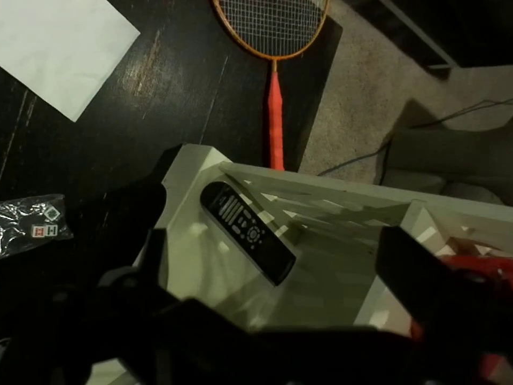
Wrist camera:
how wide is the black remote located at (249, 233), more than 1 in?
A) Yes
B) No
A
The bowl located at (497, 265) — depth?
A) 13 in
B) 8 in
C) 5 in
D) 3 in
A
What's the distance from my viewpoint to the black remote located at (249, 233)?
A) 40 in
B) 24 in
B
Can you measure the black remote located at (249, 233) to the bowl located at (497, 265)?
A) 6 in
B) 13 in
B
